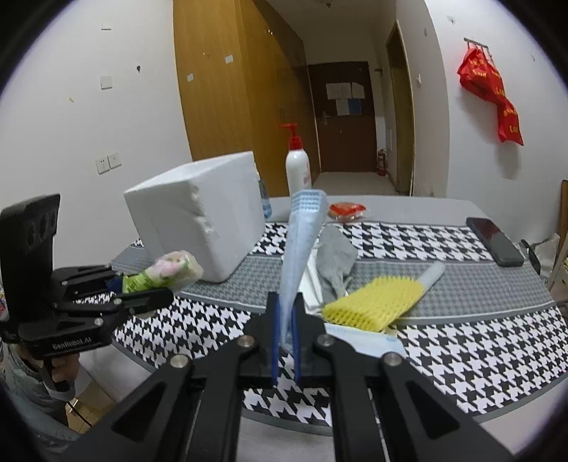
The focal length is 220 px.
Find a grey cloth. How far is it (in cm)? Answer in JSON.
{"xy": [336, 257], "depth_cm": 27.1}
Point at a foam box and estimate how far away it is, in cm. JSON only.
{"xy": [202, 207], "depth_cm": 25.4}
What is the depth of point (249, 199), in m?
0.363
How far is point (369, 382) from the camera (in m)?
0.064
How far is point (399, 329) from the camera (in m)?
0.197
